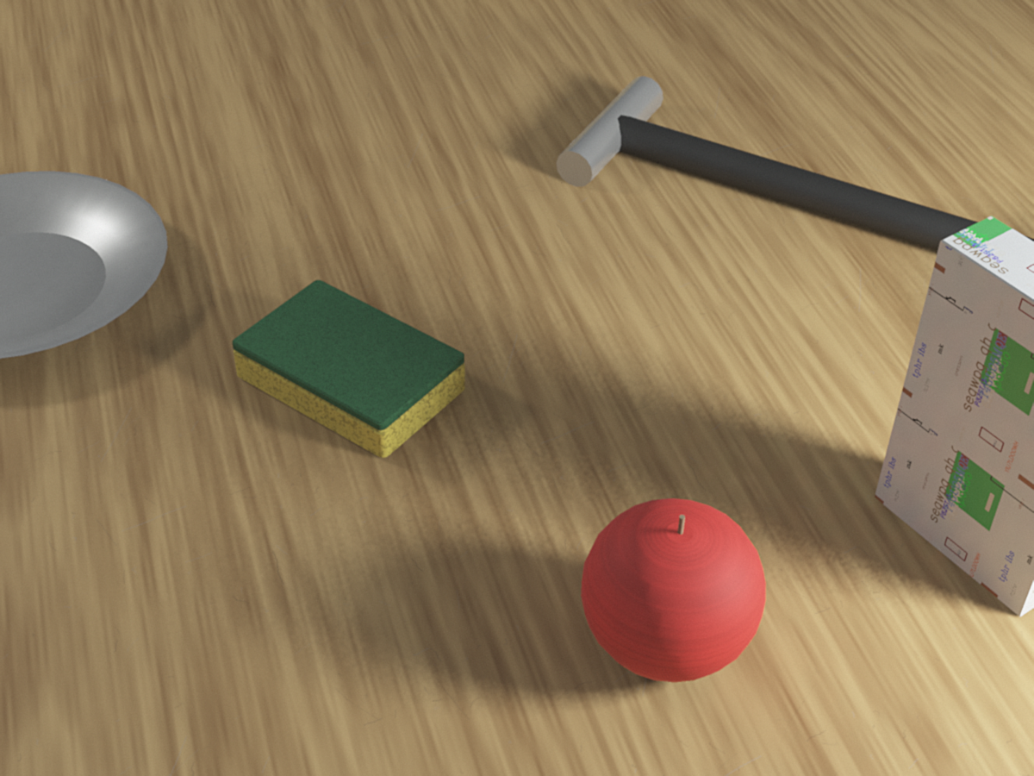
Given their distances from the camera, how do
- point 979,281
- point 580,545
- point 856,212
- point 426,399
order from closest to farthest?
point 979,281, point 580,545, point 426,399, point 856,212

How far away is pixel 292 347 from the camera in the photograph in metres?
0.813

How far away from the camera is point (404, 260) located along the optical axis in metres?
0.917

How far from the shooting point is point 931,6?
1.169 meters

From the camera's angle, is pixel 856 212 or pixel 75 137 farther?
pixel 75 137

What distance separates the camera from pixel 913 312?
2.905ft

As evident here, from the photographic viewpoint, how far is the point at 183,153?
3.286ft

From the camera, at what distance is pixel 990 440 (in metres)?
0.682

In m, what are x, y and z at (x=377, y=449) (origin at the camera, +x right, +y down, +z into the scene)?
(-0.074, 0.033, 0.783)

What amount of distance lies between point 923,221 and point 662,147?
0.586 ft

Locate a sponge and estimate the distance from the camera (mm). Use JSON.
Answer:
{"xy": [350, 366], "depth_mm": 802}

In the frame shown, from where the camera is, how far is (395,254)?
92.1cm

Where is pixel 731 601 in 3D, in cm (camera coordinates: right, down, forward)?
(9.3, 9.3, 63.8)

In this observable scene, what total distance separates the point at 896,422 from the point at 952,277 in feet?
0.322

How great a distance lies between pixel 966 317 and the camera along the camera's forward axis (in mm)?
663

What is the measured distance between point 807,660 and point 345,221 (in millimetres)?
426

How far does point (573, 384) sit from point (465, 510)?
4.47 inches

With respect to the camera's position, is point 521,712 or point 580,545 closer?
point 521,712
